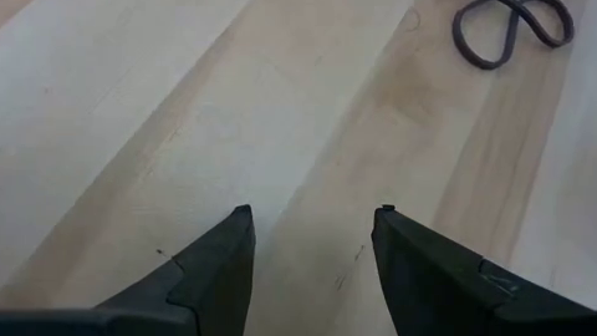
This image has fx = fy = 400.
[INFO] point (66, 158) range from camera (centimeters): 10
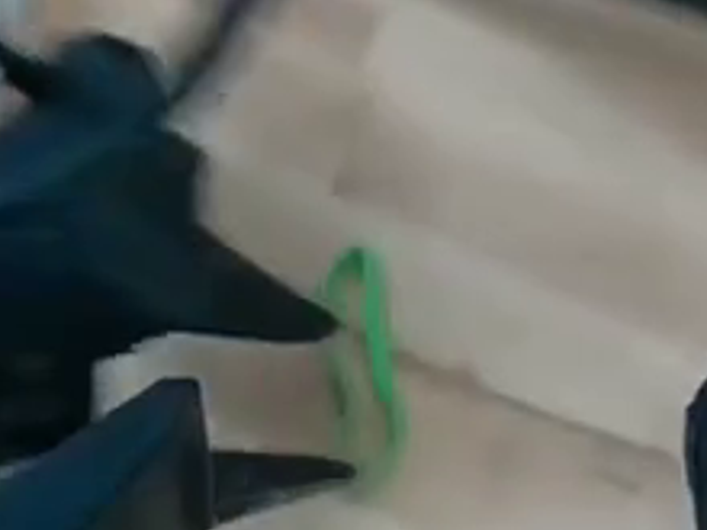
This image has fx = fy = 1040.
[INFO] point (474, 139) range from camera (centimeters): 34
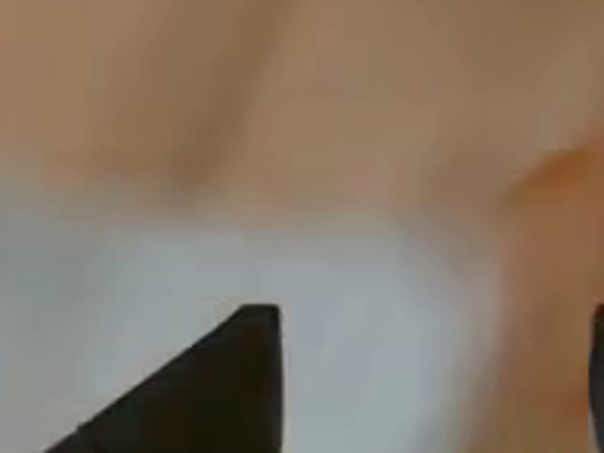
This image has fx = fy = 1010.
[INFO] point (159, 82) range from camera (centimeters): 28
